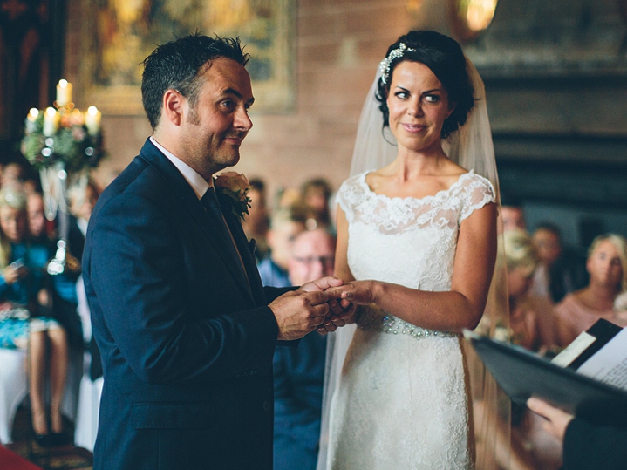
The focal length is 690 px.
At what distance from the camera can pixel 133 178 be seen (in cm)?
175

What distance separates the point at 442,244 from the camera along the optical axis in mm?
2155

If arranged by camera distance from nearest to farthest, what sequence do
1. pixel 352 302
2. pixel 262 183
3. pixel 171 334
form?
pixel 171 334
pixel 352 302
pixel 262 183

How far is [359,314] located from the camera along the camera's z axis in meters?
2.26

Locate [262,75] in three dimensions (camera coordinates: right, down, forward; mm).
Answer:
(-559, -1740, 7539)

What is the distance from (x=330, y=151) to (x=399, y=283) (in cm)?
494

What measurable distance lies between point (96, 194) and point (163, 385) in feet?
14.0

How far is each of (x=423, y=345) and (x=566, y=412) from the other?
2.38ft

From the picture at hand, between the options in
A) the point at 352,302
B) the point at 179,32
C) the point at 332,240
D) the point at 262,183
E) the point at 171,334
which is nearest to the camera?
the point at 171,334

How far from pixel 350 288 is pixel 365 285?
6 centimetres

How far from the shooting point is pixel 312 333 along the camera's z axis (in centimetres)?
359

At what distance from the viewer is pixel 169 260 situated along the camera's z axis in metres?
1.65

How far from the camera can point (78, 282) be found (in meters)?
4.41

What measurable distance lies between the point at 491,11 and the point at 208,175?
177 inches

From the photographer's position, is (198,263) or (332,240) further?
(332,240)

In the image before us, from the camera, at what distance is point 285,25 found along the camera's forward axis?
289 inches

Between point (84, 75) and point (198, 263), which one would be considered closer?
point (198, 263)

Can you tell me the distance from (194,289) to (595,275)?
3.20m

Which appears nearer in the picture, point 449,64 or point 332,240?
point 449,64

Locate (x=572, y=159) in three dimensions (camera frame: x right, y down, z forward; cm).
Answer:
(214, -63, 562)

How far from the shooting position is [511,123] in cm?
580

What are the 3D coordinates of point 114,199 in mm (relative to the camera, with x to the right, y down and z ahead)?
(-479, -86, 1682)

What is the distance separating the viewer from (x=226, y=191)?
2.11 metres
